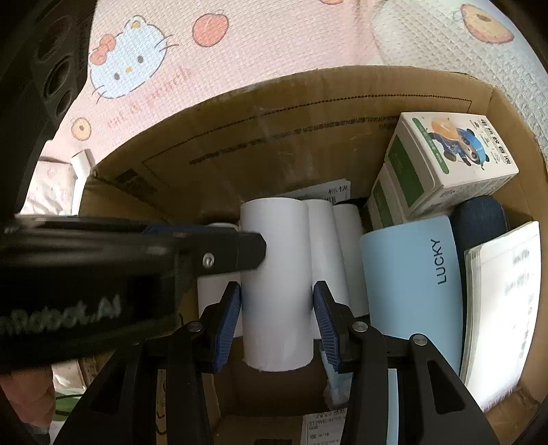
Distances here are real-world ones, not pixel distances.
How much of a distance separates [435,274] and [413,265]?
0.014m

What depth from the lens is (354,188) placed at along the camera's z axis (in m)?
0.158

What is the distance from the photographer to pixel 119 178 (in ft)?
0.358

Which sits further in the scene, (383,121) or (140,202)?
(140,202)

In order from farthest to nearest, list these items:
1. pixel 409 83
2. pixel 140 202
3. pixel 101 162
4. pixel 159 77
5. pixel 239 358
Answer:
pixel 159 77
pixel 239 358
pixel 140 202
pixel 101 162
pixel 409 83

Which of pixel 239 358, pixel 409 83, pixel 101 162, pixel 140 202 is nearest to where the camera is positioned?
pixel 409 83

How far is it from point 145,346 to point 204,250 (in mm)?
48

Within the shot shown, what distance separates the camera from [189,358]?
5.8cm

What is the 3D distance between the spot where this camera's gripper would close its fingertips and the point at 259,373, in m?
0.148

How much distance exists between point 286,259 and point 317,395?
7.31 inches

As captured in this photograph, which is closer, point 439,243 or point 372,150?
point 439,243

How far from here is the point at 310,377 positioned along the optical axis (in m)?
0.187

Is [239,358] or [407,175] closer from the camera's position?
[407,175]

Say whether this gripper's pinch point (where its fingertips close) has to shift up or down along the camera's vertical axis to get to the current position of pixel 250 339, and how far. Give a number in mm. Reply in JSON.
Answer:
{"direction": "down", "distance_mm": 26}

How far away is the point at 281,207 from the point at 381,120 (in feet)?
0.252

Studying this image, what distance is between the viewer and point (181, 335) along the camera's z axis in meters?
0.069

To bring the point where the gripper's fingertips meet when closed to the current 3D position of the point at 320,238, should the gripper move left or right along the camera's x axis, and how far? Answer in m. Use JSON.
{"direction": "right", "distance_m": 0.030}

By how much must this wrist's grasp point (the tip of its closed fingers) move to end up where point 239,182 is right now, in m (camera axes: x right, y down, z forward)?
(-0.025, -0.069, 0.008)

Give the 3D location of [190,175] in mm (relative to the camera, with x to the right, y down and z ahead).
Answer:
(-54, -35, 123)

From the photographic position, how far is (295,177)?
0.457 feet

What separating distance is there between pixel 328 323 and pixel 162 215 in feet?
0.495

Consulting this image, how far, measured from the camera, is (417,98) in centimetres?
7.9

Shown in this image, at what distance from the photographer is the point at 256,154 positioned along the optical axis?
0.115 meters

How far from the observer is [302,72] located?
0.243 ft

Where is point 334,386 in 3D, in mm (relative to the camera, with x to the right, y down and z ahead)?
(50, 133, 138)

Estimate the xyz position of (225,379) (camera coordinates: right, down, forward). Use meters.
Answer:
(-0.055, 0.165, 0.186)

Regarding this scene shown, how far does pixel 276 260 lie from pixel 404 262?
0.224 feet
